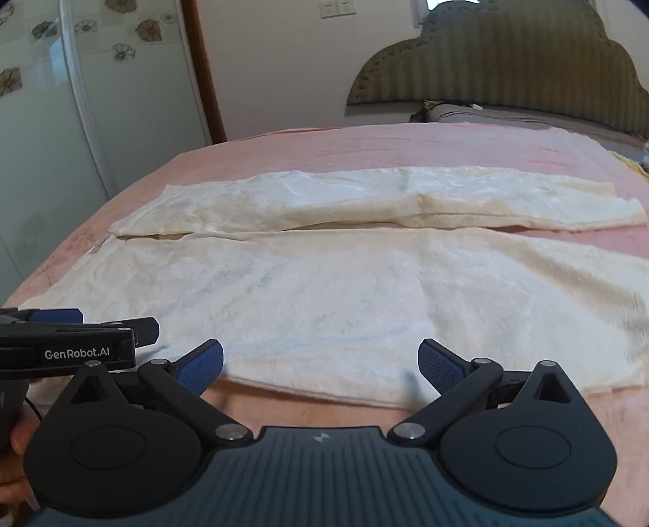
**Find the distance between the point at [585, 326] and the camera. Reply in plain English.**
The point at [585, 326] sits 0.198 meters from the camera.

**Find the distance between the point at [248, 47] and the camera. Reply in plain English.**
The point at [248, 47] sits 1.345 meters from the camera.

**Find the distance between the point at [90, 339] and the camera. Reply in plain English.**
The point at [90, 339] sits 0.143 meters from the camera.

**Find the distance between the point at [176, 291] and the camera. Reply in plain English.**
The point at [176, 291] sits 0.304 meters from the camera.

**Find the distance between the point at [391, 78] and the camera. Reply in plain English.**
The point at [391, 78] sits 1.288 meters from the camera.

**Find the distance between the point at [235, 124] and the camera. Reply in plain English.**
The point at [235, 124] sits 1.683 meters from the camera.

